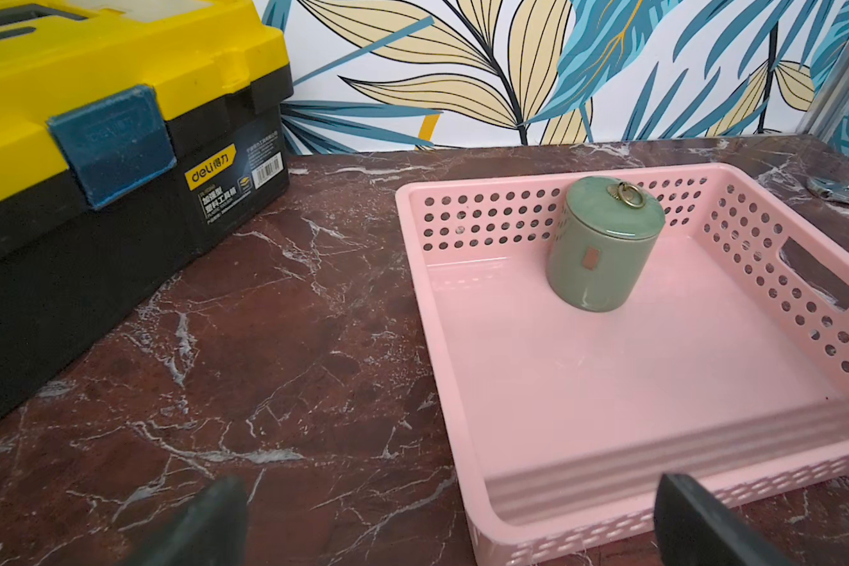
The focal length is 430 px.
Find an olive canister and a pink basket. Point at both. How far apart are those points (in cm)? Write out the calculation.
Olive canister: pixel (610, 224), depth ≈ 33.3 cm
Pink basket: pixel (764, 385), depth ≈ 34.1 cm
Offset across the image ≈ 17.2 cm
Depth offset = 34.1 - 33.3 = 0.8 cm
Straight-line distance = √(offset across the image² + depth offset²) = √(17.2² + 0.8²) = 17.2 cm
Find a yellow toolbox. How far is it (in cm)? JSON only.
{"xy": [59, 142], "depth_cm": 24.8}
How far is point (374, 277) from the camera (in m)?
0.397
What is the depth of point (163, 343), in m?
0.330
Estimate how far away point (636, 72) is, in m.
0.628
